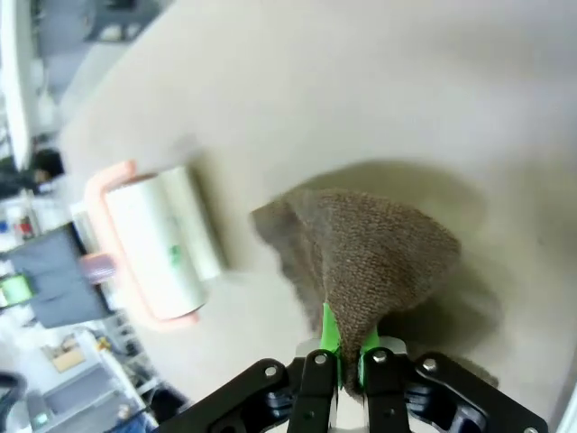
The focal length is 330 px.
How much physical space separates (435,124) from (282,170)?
105 millimetres

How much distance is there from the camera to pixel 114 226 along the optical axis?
0.23 meters

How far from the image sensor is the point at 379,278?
11.3cm

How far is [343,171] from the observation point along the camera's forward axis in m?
0.19

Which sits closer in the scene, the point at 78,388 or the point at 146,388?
the point at 146,388

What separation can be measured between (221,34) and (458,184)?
18.2 centimetres

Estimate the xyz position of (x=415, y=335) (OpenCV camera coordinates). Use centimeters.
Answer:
(8.4, 6.9, 19.2)

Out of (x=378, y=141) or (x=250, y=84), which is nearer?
(x=378, y=141)

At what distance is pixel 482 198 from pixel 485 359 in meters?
0.10

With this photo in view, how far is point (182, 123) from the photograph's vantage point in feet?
0.88

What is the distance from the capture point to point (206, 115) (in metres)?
0.24

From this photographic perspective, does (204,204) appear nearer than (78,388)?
Yes

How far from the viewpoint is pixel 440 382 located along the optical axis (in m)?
0.08

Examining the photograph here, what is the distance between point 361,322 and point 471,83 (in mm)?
115

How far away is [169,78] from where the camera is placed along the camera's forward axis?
257mm

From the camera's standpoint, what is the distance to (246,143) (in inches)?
8.99

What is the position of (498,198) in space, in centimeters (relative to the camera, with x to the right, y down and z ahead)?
(10.2, -1.3, 13.4)
